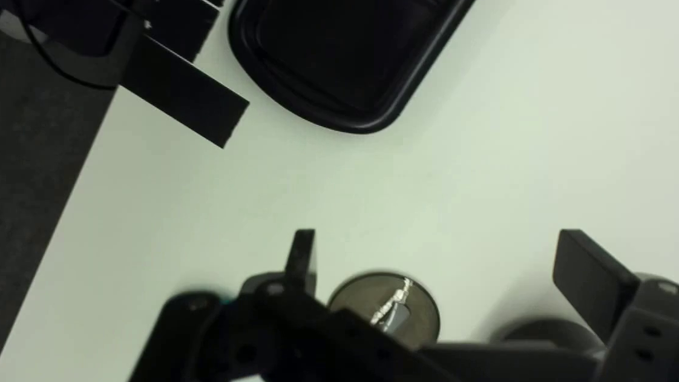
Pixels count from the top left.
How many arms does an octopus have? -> Eight arms.
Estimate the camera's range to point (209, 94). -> 39.6 centimeters
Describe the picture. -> A dark gripper is held over a white table with a black tray at the top, a round dark object with a shiny silvery part below, and some black items at the upper left.
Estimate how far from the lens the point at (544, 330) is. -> 39.4 centimeters
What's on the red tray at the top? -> The tray is black, and it looks empty.
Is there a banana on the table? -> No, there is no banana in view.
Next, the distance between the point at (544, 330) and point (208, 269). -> 31.9 centimeters
